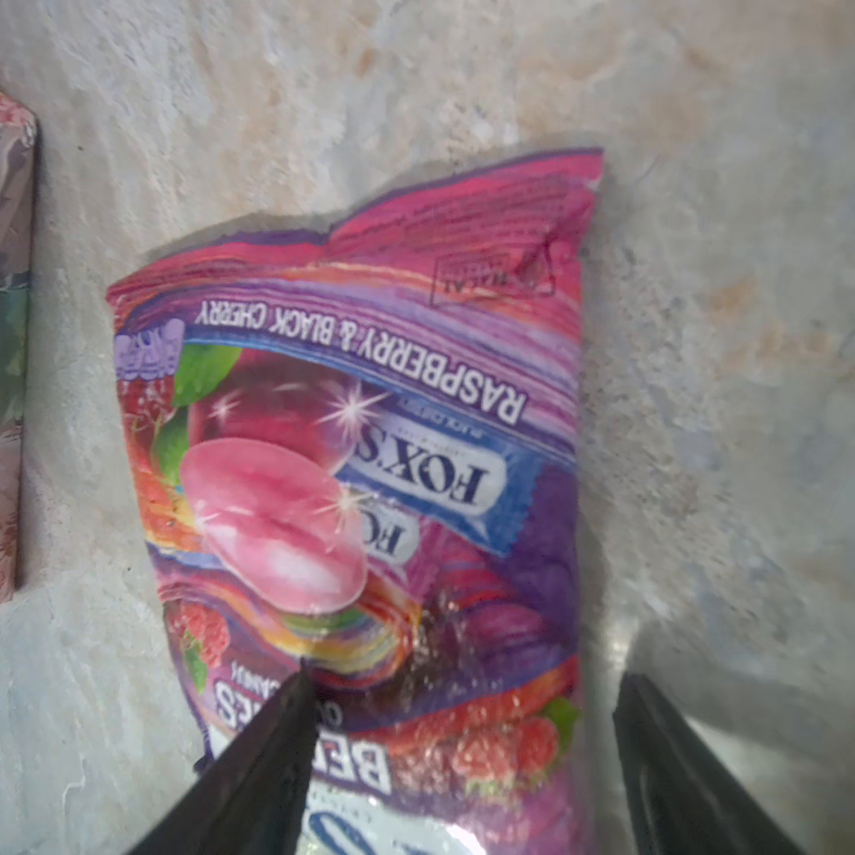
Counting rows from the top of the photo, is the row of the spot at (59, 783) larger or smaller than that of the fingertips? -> larger
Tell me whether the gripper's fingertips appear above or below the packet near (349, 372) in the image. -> below
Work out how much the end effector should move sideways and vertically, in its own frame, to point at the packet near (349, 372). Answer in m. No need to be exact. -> left by 0.02 m, up by 0.06 m
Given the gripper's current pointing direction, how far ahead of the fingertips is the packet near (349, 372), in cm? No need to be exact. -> around 2 cm
